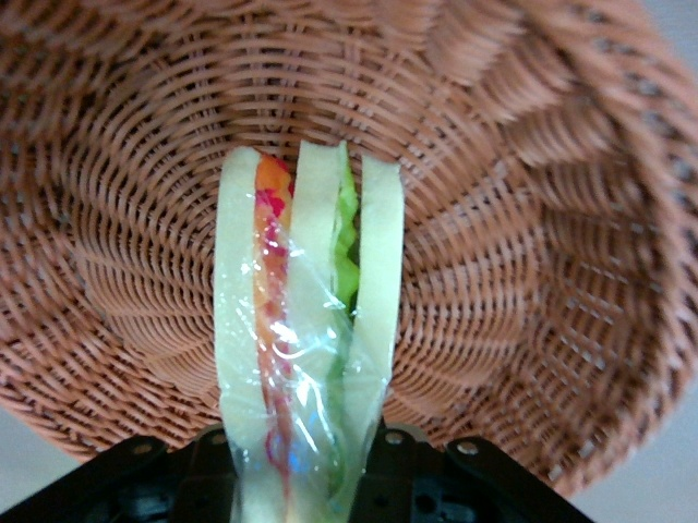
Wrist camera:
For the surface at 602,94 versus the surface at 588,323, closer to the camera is the surface at 602,94.
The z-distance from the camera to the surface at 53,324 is 0.207 metres.
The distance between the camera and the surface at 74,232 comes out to 0.189 metres.
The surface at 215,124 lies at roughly 0.155 metres from the camera.
